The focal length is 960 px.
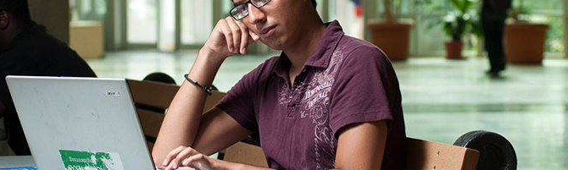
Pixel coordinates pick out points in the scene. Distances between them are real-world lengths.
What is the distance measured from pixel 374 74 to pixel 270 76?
418mm

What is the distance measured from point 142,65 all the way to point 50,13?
8.62 metres

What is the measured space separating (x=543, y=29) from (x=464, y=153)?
13.3 metres

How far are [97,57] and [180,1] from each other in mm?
2881

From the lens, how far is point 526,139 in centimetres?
695

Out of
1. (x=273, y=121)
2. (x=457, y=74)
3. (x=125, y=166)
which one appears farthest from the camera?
(x=457, y=74)

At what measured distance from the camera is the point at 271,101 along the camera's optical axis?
7.42 feet

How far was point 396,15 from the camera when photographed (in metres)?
15.6

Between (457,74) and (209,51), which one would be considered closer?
(209,51)

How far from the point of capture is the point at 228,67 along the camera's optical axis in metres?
12.9

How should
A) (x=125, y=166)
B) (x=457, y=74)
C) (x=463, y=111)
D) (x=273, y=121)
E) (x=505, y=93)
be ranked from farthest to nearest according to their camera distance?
(x=457, y=74), (x=505, y=93), (x=463, y=111), (x=273, y=121), (x=125, y=166)

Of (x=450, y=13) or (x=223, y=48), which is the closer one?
(x=223, y=48)

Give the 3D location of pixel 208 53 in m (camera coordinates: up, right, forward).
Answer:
(0.08, -0.18, 2.35)

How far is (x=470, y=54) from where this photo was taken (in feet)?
51.3

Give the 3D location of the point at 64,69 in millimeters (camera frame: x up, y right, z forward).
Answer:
(58, -832, 3630)

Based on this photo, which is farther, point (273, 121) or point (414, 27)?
point (414, 27)

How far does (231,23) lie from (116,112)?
585 mm

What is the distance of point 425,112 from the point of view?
28.0 feet

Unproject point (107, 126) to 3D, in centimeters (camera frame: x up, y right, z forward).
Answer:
(-8, -33, 178)

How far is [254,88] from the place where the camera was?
2.35 m

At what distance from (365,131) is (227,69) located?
10.5m

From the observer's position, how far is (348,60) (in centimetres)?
200

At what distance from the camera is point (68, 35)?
5250mm
